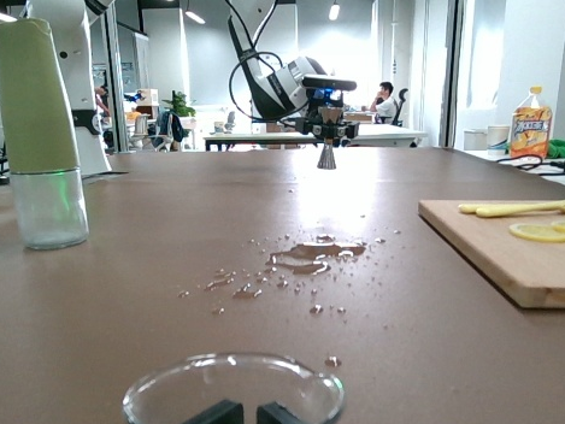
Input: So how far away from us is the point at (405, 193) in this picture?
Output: 80.8 cm.
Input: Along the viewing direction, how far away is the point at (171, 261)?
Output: 46.0 cm.
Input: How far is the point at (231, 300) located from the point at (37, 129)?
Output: 29.4 cm.
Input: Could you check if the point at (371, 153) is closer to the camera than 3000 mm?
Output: Yes.
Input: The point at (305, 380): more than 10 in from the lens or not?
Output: No.
